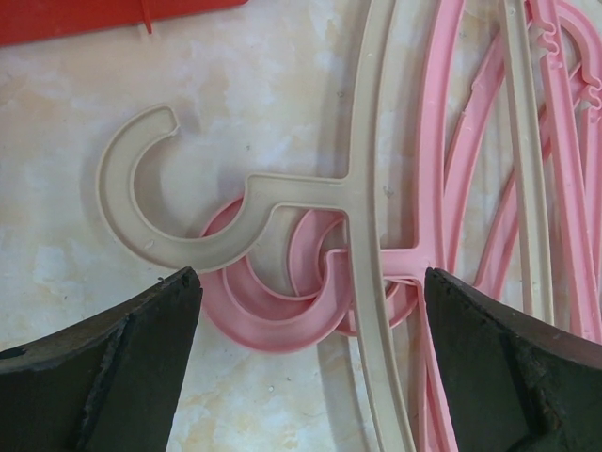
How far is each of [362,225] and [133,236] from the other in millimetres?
110

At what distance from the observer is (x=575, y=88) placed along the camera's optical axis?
0.276 m

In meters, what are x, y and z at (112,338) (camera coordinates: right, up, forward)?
(-0.039, -0.023, 0.084)

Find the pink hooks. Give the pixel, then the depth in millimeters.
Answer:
[277,325], 194 millimeters

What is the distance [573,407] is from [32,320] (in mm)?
201

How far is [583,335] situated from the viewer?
0.229m

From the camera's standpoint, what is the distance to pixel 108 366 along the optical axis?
0.082 metres

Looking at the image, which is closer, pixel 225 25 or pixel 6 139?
pixel 6 139

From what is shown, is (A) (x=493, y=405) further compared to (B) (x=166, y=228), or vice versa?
(B) (x=166, y=228)

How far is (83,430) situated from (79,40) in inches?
7.69

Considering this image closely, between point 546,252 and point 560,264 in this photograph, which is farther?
point 560,264

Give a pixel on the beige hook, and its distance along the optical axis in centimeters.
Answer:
[132, 202], 18.9 centimeters

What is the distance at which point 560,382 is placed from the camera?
0.069 m

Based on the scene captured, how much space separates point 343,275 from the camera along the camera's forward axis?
204 millimetres

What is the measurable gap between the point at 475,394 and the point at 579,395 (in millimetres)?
43

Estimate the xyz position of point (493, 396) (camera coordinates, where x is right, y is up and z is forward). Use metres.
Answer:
(0.045, -0.040, 0.093)

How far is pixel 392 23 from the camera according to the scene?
0.236 meters

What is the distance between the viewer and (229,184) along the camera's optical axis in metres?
0.211

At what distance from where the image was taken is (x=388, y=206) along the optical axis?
23.2cm
